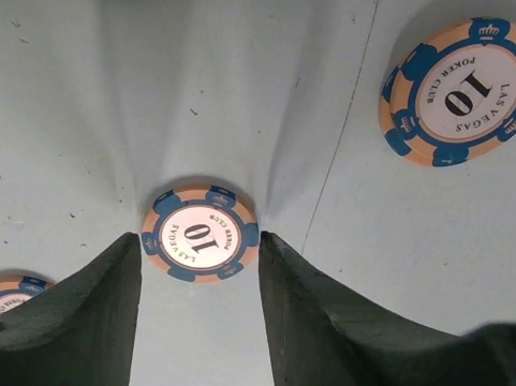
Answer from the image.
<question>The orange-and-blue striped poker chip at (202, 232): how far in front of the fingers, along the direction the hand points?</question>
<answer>approx. 0.6 centimeters</answer>
